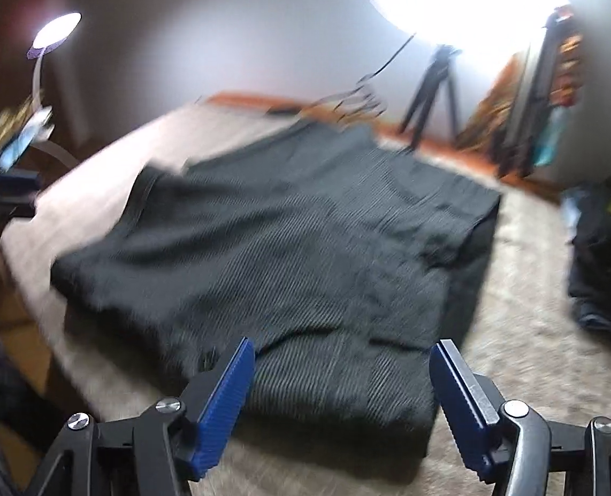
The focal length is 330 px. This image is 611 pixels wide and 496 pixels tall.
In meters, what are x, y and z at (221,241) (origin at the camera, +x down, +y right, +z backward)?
(-0.006, -0.084, -0.329)

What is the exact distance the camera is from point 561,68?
0.345m

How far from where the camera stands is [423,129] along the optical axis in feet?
1.647

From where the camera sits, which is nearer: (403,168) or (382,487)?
(382,487)

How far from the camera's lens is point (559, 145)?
46.0cm

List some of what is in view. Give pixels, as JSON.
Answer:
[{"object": "small desk lamp", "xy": [56, 31]}]

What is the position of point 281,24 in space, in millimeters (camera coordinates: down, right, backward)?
(-478, -64, -605)

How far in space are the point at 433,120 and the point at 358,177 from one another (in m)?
0.282

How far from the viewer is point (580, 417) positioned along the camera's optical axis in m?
0.193

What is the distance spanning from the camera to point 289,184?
0.396 m

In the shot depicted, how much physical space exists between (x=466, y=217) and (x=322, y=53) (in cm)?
46.9

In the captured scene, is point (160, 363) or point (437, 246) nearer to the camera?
point (160, 363)

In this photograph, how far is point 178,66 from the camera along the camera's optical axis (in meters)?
0.825

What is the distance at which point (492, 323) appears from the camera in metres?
0.271

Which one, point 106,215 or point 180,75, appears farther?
point 180,75

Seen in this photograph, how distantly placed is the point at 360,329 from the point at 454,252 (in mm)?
136

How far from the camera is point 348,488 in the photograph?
0.177m

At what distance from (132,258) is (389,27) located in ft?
1.827
